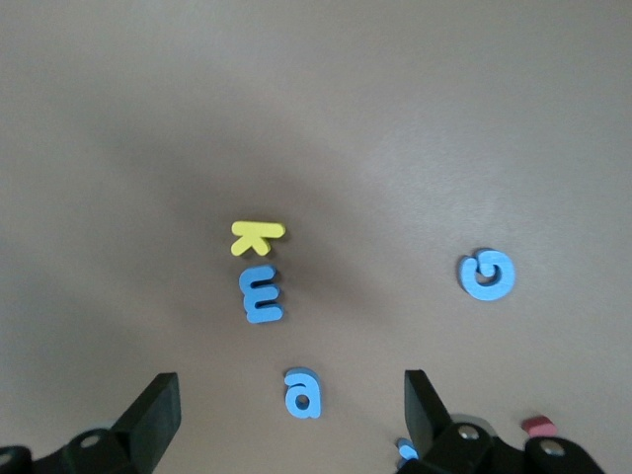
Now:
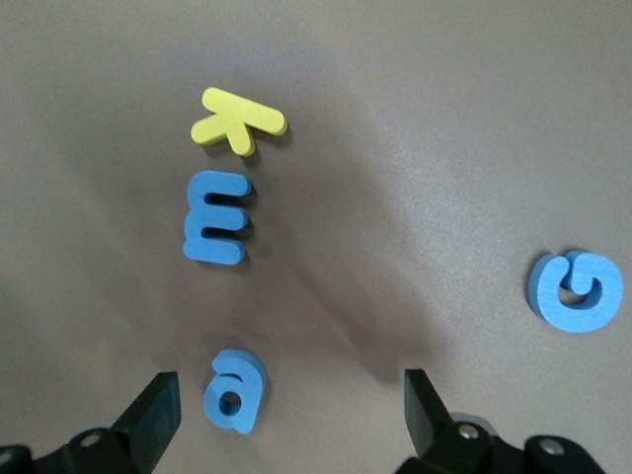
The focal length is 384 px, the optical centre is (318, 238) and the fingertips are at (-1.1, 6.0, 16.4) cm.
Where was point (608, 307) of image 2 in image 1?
[508, 279]
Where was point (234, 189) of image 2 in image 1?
[266, 275]
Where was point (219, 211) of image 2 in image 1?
[262, 290]
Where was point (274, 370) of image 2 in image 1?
[323, 374]
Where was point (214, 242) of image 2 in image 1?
[264, 309]
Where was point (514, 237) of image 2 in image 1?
[442, 250]
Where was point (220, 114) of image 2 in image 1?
[245, 235]
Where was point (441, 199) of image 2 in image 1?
[391, 240]
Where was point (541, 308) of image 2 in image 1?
[468, 291]
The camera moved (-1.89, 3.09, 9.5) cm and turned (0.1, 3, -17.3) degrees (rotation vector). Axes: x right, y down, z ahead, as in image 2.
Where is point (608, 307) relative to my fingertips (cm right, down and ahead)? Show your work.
Same point in image 1: (508, 279)
Lens distortion: small
Without the rotation = (508, 279) rotated by (-0.1, -3, 17.3) degrees = (464, 329)
Disparity in x = 464 - 608 = -144 px
Pixels from centre = 464 - 318 = 146 px
Depth = (focal length · move right - pixels from centre · move ahead) / disparity = (384 · (-1.89) - 146 · 9.5) / (-144) = (-725.76 - 1387) / (-144) = -2112.76 / (-144) = 14.7 cm
Right of the camera ≈ 11.3 cm
Down from the camera ≈ 2.7 cm
Offset = (right, down, depth) - fingertips = (11.3, 2.7, 14.7) - (-1.1, 6.0, 16.4) = (12.4, -3.3, -1.7) cm
Between the fingers? no
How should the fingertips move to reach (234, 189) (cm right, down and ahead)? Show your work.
Same point in image 1: (266, 275)
Lens distortion: small
Without the rotation = (266, 275) rotated by (-0.1, -3, 17.3) degrees = (237, 256)
Disparity in y = 256 - 189 = 67 px
Pixels from centre = 256 - 238 = 18 px
Depth = (focal length · move down - pixels from centre · move ahead) / disparity = (384 · 3.09 - 18 · 9.5) / 67 = (1186.56 - 171) / 67 = 1015.56 / 67 = 15.2 cm
Right of the camera = (x - centre x) · depth / focal length = (234 - 318) · 15.2 / 384 = -3.3 cm
Down from the camera = (y - centre y) · depth / focal length = (189 - 238) · 15.2 / 384 = -1.9 cm
Offset = (right, down, depth) - fingertips = (-3.3, -1.9, 15.2) - (-1.1, 6.0, 16.4) = (-2.2, -7.9, -1.2) cm
Between the fingers? no
